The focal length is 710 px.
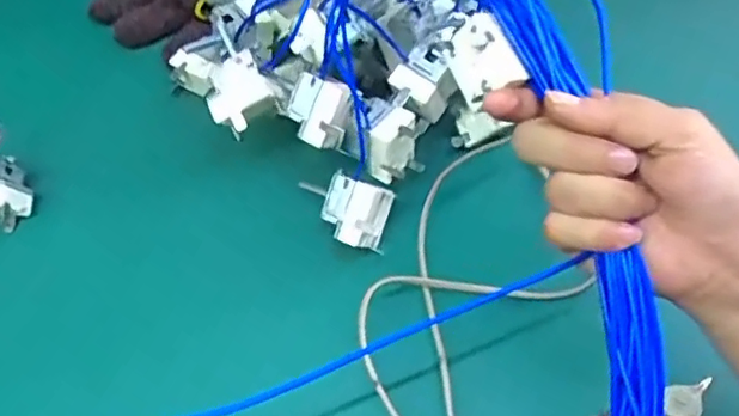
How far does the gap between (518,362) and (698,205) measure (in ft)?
0.492

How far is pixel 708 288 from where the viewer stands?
0.294 metres

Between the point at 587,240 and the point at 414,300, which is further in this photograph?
the point at 414,300

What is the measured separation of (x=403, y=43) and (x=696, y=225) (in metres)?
0.207

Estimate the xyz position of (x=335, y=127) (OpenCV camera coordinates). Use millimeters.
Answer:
(-19, -45, 393)

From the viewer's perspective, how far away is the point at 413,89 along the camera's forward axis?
1.323 ft

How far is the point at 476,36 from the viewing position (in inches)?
12.21

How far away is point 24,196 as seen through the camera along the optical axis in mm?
426

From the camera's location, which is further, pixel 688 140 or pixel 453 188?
pixel 453 188

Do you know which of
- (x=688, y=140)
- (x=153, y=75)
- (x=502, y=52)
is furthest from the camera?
(x=153, y=75)

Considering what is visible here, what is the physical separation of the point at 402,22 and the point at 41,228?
0.847ft

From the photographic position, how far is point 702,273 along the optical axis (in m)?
0.292

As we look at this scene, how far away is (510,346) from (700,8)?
1.758 feet

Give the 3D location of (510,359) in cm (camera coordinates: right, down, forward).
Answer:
(7.8, 8.4, 39.4)

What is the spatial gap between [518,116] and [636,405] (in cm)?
12.8

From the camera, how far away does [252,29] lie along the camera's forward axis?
0.441 m

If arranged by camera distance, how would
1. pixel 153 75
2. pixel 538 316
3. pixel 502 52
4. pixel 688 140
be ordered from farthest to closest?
pixel 153 75
pixel 538 316
pixel 502 52
pixel 688 140

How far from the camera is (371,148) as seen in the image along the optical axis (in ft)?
1.307

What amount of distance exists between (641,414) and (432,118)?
20.6 centimetres

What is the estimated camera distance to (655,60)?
0.826m

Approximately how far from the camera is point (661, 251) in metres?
0.297

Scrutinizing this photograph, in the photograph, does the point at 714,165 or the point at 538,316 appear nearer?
the point at 714,165

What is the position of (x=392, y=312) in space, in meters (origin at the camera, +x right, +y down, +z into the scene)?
(0.013, 0.058, 0.395)
